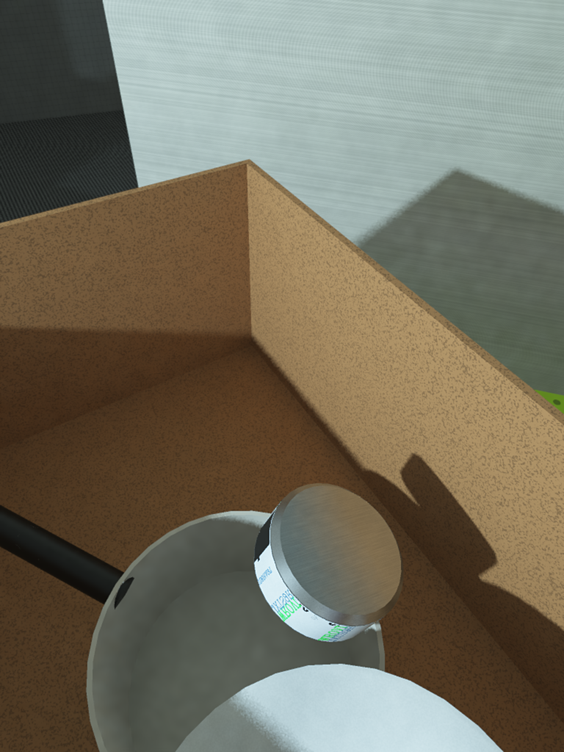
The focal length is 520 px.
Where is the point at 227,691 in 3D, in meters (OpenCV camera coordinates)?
(-0.038, 0.221, 0.366)

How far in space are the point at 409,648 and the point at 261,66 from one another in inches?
27.84

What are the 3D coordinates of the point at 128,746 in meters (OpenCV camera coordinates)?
(-0.096, 0.230, 0.324)

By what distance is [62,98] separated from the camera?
325.3 cm

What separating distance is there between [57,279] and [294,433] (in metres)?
0.257

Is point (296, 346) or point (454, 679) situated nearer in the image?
point (454, 679)

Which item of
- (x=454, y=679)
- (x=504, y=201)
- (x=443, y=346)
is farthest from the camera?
(x=504, y=201)

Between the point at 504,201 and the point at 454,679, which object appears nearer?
the point at 454,679

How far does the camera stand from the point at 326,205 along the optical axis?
32.48 inches

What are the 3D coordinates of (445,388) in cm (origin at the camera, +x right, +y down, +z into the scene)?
(10.4, 0.8, 33.1)

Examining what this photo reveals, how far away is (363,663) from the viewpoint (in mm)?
342

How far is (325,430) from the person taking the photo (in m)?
0.517

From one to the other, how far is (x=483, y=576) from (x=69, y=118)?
374.2 centimetres

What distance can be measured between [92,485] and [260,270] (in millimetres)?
255

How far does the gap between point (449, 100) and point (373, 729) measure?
696 millimetres

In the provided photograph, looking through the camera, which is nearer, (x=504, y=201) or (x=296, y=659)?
(x=296, y=659)

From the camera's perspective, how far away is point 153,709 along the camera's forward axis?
0.357m

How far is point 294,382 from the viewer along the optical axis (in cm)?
53.9

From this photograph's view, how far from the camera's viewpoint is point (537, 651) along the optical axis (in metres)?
0.354

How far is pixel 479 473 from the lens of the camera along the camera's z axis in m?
0.334

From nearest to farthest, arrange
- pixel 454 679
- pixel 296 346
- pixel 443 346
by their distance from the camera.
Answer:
pixel 443 346, pixel 454 679, pixel 296 346

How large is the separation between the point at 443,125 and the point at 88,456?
0.608 m

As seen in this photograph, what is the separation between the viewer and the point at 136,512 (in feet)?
1.510
